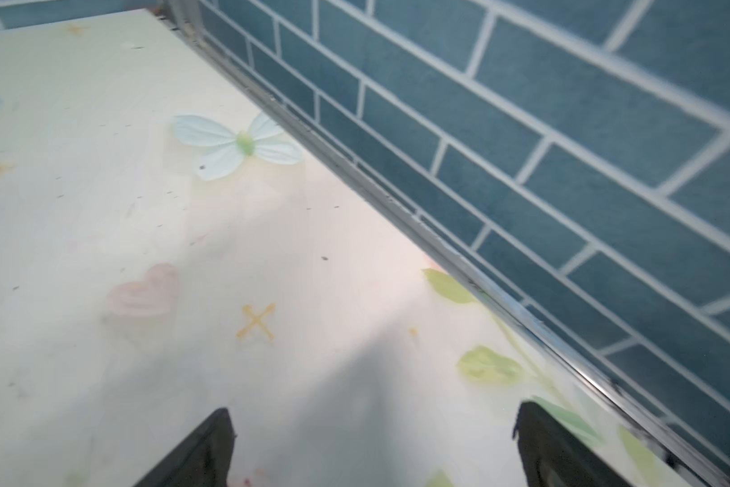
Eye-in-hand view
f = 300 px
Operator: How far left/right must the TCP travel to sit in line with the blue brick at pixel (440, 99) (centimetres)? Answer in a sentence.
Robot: For the fingers to line up with the blue brick at pixel (440, 99), the hand should shift 5.4 cm right.
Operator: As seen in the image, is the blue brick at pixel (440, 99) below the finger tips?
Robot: No.
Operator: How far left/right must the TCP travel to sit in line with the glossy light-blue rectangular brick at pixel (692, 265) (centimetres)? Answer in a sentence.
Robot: For the fingers to line up with the glossy light-blue rectangular brick at pixel (692, 265), the hand should shift 18.5 cm right.
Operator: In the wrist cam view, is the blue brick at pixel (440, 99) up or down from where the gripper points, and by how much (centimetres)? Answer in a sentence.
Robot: In the tool frame, the up-or-down offset from the tool line to the blue brick at pixel (440, 99) is 7.5 cm up.
